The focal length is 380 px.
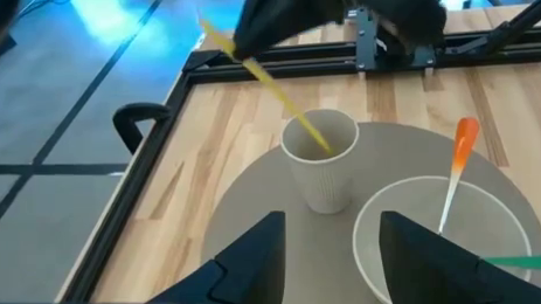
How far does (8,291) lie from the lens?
5.140 feet

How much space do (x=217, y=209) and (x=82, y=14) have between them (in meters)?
3.62

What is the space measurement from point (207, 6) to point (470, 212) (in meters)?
3.10

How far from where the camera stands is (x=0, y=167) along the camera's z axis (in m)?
2.16

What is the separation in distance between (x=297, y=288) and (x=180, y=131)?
34.5 cm

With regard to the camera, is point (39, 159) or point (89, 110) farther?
point (89, 110)

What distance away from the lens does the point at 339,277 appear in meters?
0.40

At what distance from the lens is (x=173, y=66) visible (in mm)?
2564

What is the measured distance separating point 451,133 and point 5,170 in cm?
234.6

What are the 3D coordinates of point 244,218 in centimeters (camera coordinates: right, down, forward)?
(-3.2, 8.4, 48.4)

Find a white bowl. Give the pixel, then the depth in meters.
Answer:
(485,214), 0.347 meters

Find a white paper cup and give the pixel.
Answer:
(321, 164)

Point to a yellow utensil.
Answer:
(276, 91)

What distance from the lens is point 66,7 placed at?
12.157ft

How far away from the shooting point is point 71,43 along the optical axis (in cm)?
311.4

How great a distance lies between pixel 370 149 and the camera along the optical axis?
520 millimetres

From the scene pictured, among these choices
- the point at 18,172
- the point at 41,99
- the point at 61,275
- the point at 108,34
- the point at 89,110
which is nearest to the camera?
the point at 61,275

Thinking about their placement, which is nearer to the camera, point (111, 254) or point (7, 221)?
point (111, 254)

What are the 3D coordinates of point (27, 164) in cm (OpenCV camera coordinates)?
(-130.9, 6.8, 213.9)

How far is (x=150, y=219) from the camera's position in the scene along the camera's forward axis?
1.709ft

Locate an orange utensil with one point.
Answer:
[458, 167]
